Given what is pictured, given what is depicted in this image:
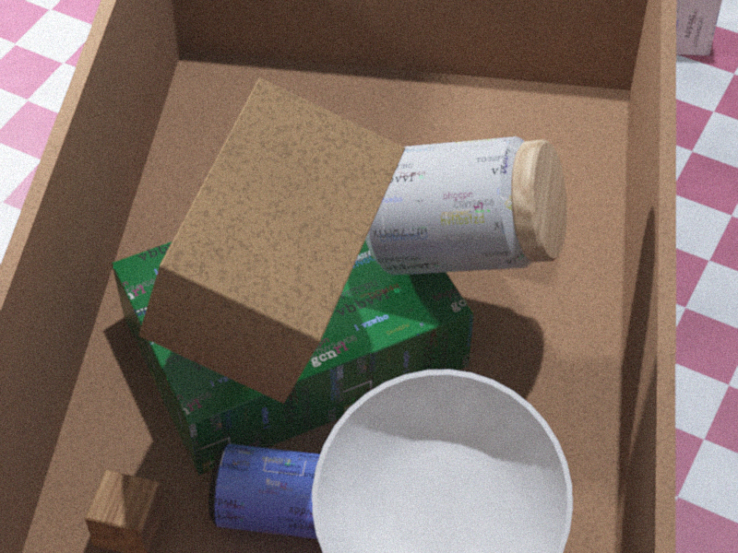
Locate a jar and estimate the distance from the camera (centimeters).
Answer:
[471,208], 89.6 centimeters

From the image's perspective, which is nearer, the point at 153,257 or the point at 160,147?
the point at 153,257

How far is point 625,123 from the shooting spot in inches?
45.63

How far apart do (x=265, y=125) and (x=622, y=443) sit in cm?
33.0

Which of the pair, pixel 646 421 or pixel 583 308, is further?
pixel 583 308

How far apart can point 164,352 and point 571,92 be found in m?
0.436

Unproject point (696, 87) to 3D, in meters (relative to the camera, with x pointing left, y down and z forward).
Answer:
(-0.272, -0.158, 1.190)

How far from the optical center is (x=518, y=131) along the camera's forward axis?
1.154 metres

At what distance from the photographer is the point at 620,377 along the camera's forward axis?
1004 mm

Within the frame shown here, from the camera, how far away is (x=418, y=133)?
1.153 metres

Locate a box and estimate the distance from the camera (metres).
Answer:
(270, 241), 0.794 metres

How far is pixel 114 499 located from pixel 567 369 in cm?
32.7

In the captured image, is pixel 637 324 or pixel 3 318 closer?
pixel 3 318

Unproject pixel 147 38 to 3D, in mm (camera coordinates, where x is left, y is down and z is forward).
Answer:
(170, -183, 1098)

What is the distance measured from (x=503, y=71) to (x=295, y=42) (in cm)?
17.4

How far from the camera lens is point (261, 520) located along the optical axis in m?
0.896

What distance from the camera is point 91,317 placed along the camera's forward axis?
3.363ft

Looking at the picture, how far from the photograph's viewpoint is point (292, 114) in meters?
0.834

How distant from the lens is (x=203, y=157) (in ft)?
3.733
